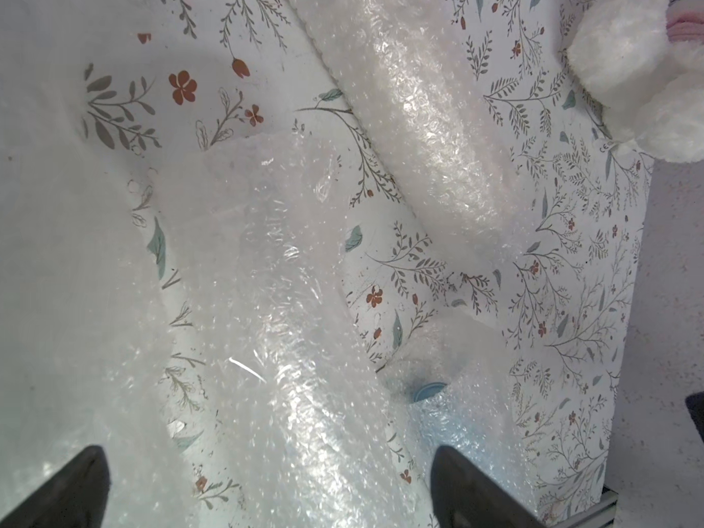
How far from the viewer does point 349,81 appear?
0.229 metres

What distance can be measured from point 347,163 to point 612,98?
326mm

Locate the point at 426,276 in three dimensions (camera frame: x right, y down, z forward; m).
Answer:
(0.060, 0.011, 0.320)

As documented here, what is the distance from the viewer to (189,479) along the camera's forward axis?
0.637 feet

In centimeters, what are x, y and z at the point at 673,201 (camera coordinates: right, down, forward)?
(48.3, -9.0, 66.4)

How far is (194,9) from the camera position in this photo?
0.177 meters

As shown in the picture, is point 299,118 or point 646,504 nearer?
point 299,118

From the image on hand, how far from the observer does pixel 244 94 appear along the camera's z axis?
0.199m

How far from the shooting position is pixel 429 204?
26.9cm

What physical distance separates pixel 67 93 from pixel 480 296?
1.188 feet

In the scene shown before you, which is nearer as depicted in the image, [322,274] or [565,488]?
[322,274]

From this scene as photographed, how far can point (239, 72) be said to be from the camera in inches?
7.71

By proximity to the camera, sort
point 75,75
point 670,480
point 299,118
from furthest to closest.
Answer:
point 670,480 > point 299,118 > point 75,75

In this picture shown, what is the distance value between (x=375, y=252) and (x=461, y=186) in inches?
2.83

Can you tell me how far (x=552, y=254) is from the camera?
1.494 feet

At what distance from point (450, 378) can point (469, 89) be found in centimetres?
21.8

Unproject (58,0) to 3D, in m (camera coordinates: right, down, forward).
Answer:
(-0.137, -0.118, 0.136)

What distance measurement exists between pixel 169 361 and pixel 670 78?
0.511 meters

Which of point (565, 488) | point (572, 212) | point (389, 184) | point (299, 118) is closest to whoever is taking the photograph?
point (299, 118)

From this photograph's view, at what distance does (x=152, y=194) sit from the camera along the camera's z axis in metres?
0.169

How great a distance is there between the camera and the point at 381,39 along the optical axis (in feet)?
0.676

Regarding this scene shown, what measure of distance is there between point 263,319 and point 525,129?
356 millimetres

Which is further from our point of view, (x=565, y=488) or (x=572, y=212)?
(x=565, y=488)
